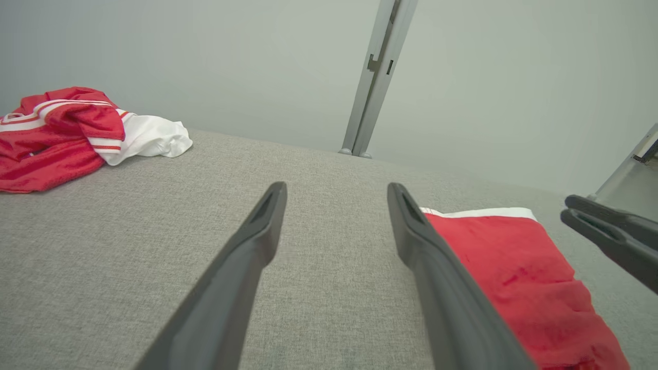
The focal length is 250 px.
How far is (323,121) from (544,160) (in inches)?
29.45

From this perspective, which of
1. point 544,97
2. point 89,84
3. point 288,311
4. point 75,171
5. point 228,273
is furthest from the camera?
point 544,97

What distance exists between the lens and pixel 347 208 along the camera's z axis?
290mm

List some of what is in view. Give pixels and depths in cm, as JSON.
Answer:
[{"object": "garment", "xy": [514, 266], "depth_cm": 20.4}]

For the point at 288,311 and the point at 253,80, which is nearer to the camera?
the point at 288,311

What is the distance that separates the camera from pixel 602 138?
781 mm

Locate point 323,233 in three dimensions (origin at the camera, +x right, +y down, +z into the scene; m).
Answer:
(-0.006, 0.056, 0.251)

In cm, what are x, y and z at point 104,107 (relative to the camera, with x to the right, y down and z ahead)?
(-25.1, -7.8, 26.8)

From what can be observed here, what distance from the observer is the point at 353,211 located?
0.946ft

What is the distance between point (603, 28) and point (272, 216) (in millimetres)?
976

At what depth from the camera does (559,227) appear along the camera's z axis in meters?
0.370

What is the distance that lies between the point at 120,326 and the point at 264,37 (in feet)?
1.916

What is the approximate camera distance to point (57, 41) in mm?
525

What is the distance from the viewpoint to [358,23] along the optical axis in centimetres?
56.3

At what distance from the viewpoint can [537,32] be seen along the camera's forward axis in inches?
23.45

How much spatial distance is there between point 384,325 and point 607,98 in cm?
100.8

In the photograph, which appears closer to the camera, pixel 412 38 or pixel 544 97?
pixel 412 38

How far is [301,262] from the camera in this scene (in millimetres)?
217
